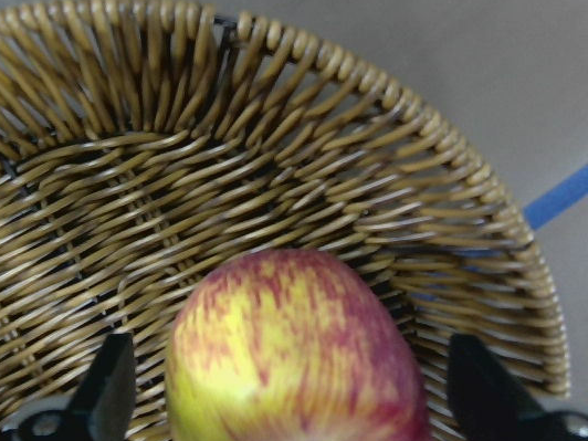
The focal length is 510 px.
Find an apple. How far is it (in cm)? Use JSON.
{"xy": [292, 340], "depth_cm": 11.3}
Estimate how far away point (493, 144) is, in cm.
16.2
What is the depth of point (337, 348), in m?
0.11
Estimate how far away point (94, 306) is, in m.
0.16
